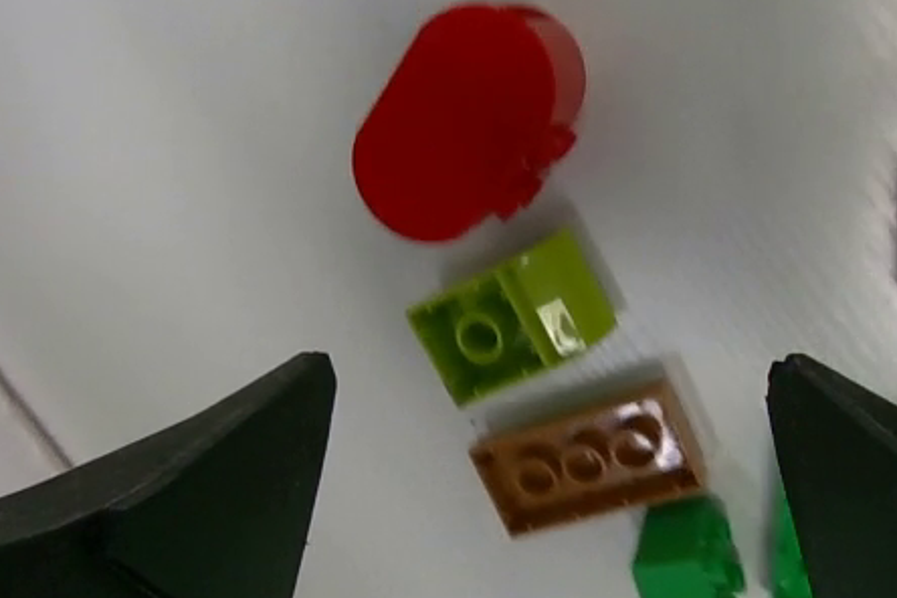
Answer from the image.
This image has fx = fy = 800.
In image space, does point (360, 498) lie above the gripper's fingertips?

no

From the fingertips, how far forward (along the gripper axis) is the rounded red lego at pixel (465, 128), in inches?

about 2.6 in

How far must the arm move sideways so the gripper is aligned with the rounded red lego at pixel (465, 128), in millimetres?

left: 20 mm

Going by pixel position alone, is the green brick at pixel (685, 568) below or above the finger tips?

below

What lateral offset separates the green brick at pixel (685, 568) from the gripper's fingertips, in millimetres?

right: 35 mm

